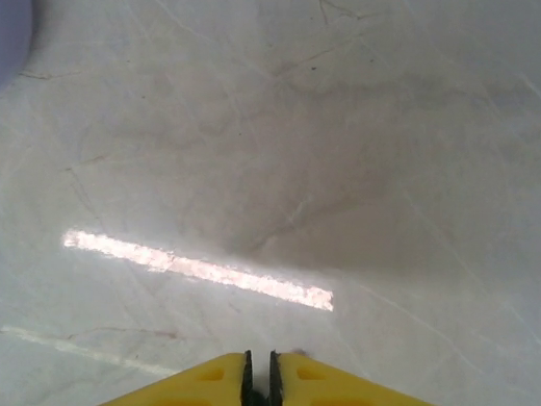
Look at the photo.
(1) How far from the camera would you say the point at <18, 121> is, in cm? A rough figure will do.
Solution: 10 cm
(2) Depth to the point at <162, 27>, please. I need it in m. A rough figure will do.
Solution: 0.09 m
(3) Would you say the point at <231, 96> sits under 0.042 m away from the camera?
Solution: Nope
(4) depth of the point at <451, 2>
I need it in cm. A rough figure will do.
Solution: 9 cm
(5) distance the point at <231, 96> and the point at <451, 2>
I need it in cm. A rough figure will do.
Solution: 5 cm
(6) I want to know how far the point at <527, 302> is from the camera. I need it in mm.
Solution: 108 mm
